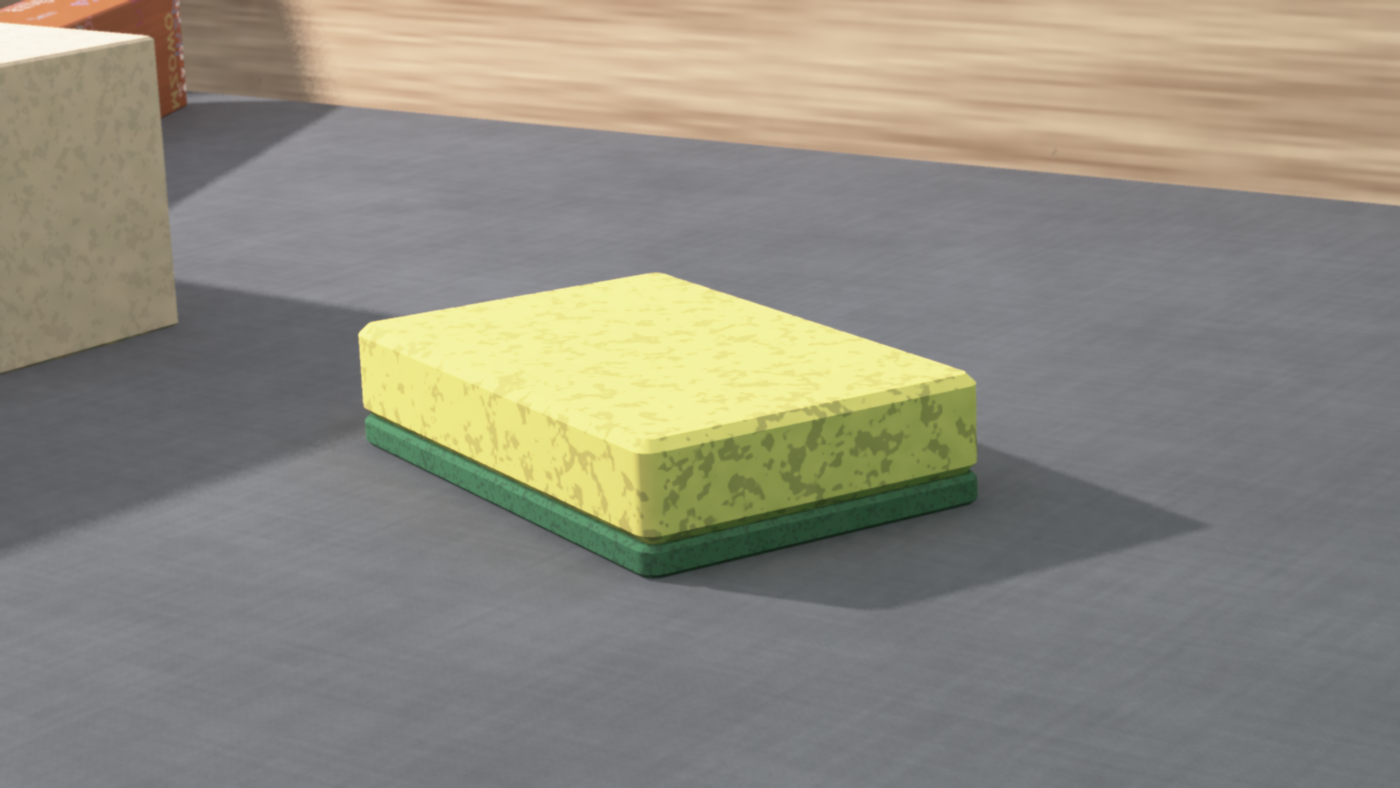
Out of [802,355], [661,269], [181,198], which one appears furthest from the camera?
[181,198]

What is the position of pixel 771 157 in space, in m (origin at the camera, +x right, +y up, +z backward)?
(0.022, 0.072, -0.890)

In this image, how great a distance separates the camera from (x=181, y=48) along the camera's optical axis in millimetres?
1014

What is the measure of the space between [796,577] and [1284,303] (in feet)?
0.727

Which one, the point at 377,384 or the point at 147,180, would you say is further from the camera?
the point at 147,180

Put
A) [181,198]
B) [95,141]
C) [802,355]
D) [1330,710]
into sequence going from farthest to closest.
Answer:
[181,198]
[95,141]
[802,355]
[1330,710]

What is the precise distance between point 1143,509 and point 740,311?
0.099 metres

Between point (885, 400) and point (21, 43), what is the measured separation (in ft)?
0.852

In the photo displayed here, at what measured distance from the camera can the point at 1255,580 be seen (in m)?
0.499

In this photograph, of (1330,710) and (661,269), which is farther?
(661,269)

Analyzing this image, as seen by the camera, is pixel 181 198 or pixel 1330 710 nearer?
pixel 1330 710

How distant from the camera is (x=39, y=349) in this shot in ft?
2.210

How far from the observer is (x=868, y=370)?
1.789 feet

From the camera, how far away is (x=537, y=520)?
1.775 feet

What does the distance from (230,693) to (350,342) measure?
22.8cm

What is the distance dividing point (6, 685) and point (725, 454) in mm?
128

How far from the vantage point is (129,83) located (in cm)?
68.4

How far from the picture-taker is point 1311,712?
0.441 meters

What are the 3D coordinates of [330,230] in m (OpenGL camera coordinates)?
(-0.102, 0.045, -0.809)

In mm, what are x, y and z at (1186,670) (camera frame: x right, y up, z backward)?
(76, -43, -460)

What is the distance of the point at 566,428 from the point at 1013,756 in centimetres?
12.8

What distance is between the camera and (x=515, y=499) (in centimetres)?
54.7

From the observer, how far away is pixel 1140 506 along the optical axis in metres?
0.542
